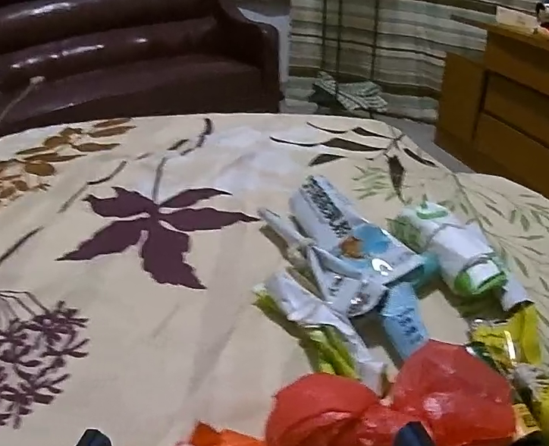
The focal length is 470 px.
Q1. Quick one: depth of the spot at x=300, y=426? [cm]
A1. 13 centimeters

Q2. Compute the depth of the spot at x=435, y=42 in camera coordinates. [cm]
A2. 232 centimeters

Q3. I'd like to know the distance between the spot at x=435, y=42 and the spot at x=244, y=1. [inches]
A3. 44 inches

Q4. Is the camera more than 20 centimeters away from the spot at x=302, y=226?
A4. Yes

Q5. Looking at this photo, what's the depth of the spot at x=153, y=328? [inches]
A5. 9 inches

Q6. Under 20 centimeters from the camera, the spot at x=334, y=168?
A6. No

